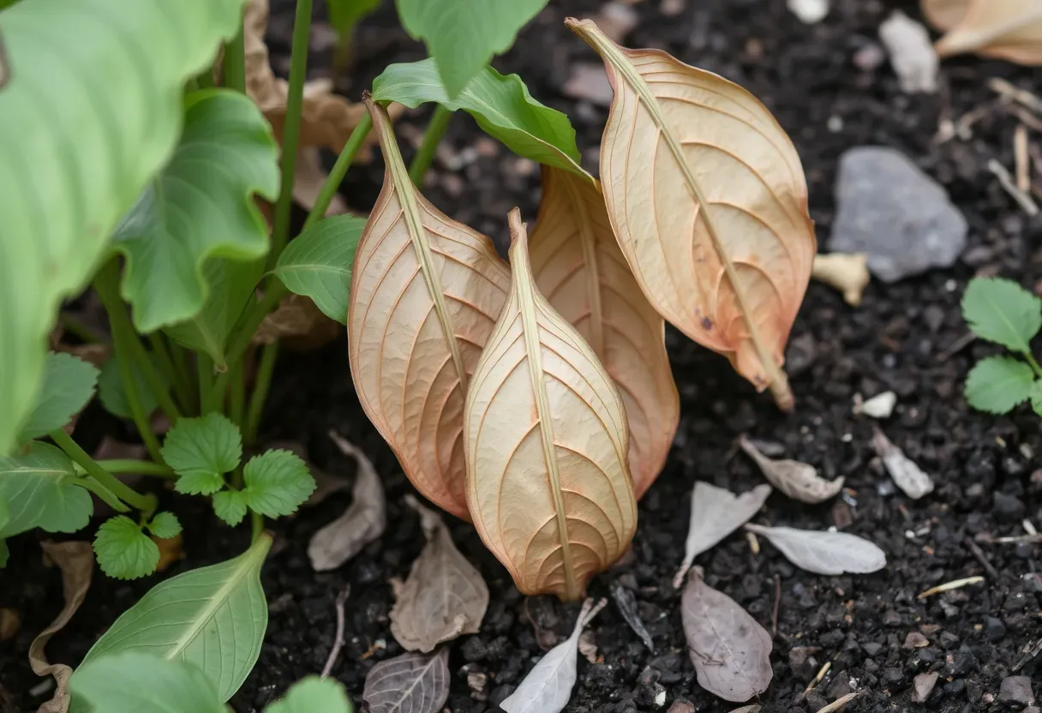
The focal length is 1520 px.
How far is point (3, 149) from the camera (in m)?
0.289
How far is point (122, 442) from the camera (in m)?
0.423
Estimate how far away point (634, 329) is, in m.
0.391
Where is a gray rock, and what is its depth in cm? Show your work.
Pixel: (894, 215)
Endpoints: (840, 164), (949, 266)
Size in the image = √((949 − 840)² + (266 − 164)²) = 149 px
Real size ≈ 4.6 cm
Depth = focal length × real size / size in the image = 1520 × 4.6 / 149 = 46.9 cm
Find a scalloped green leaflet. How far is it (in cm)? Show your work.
Pixel: (200, 221)
Endpoints: (171, 332), (237, 94)
Size in the image = √((237 − 171)² + (332 − 94)²) = 247 px
Real size ≈ 5.1 cm
Depth = focal length × real size / size in the image = 1520 × 5.1 / 247 = 31.4 cm
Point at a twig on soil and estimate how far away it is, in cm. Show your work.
Pixel: (338, 631)
Endpoints: (324, 678), (347, 584)
Size in the image = √((347 − 324)² + (678 − 584)²) = 97 px
Real size ≈ 2.5 cm
Depth = focal length × real size / size in the image = 1520 × 2.5 / 97 = 39.2 cm
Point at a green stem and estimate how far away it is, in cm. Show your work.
Pixel: (126, 351)
Endpoints: (105, 266), (158, 462)
Size in the image = √((158 − 105)² + (462 − 266)²) = 203 px
Real size ≈ 5.0 cm
Depth = focal length × real size / size in the image = 1520 × 5.0 / 203 = 37.4 cm
